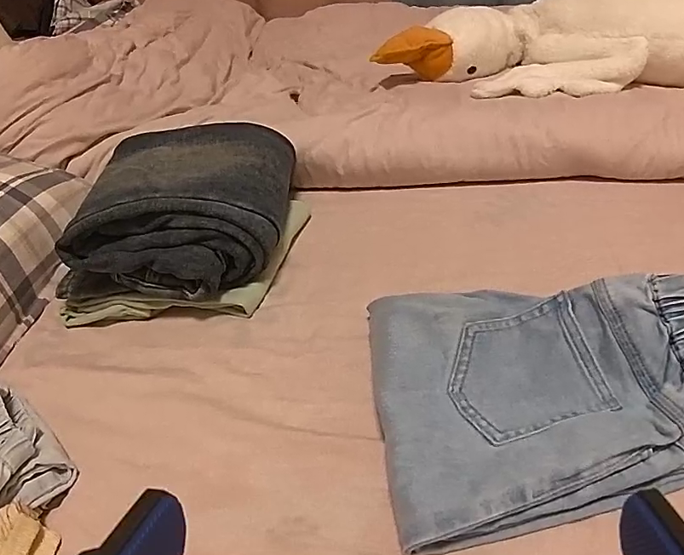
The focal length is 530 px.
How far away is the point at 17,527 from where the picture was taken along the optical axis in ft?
0.903

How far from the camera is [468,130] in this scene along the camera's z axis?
22.48 inches

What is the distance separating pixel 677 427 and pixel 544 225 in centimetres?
29.0

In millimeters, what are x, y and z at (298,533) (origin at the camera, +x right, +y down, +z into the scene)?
(-28, 147, 279)

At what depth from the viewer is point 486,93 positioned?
639 mm

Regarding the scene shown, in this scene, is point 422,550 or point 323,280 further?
point 323,280

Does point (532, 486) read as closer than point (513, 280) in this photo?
Yes

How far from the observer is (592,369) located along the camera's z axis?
305mm

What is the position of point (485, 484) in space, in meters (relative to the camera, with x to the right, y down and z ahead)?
(0.074, 0.108, 0.254)

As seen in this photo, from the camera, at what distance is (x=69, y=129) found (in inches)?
27.11

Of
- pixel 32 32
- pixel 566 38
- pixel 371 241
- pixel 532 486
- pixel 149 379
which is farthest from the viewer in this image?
pixel 32 32

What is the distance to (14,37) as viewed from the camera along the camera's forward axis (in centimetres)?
87.7

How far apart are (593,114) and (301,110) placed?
368 millimetres

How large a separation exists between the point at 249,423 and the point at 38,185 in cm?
44.6

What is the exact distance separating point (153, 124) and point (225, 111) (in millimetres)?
122

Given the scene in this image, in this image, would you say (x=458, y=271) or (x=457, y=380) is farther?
(x=458, y=271)

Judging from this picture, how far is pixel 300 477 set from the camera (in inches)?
12.28

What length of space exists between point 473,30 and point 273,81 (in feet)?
1.040

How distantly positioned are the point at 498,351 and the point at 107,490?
0.957 feet

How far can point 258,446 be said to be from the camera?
1.108 ft

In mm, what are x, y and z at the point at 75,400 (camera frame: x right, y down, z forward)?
(-234, 98, 406)

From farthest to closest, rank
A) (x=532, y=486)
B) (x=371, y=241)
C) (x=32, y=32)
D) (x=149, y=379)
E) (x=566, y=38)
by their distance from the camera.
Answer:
1. (x=32, y=32)
2. (x=566, y=38)
3. (x=371, y=241)
4. (x=149, y=379)
5. (x=532, y=486)

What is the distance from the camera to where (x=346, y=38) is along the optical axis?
0.977m
